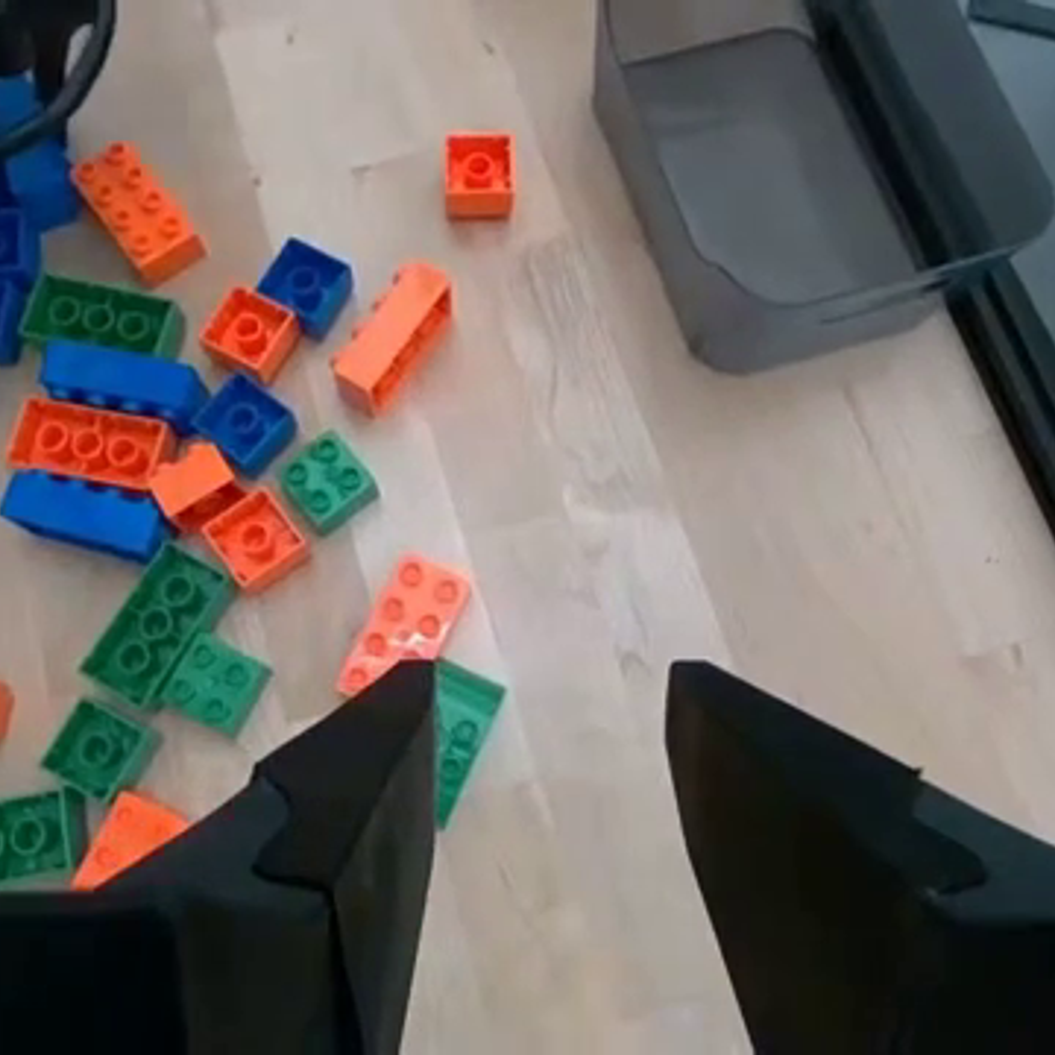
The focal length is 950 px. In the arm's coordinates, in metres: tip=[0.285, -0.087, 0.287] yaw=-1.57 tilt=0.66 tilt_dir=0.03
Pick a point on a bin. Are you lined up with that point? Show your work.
Bin: pixel (819, 162)
Spot straight below the gripper: (512, 792)
Error right in the picture ≈ 0.153 m
Error up in the picture ≈ 0.304 m
Picture right, in the arm's axes = (cos(yaw), sin(yaw)) = (cos(-1.57), sin(-1.57)) = (0.001, -1.000)
Picture up, in the arm's axes = (-sin(yaw), cos(yaw)) = (1.000, 0.001)
Move = error right * picture right + error up * picture up = 0.153 * (0.001, -1.000) + 0.304 * (1.000, 0.001) = (0.304, -0.153) m
Target = tip + move = (0.285, -0.087) + (0.304, -0.153) = (0.589, -0.240) m
Length of the move = sqrt(0.304^2 + (-0.153)^2) = 0.340 m
Lined up (within 0.02 m)? 0.340 >= 0.02, so no
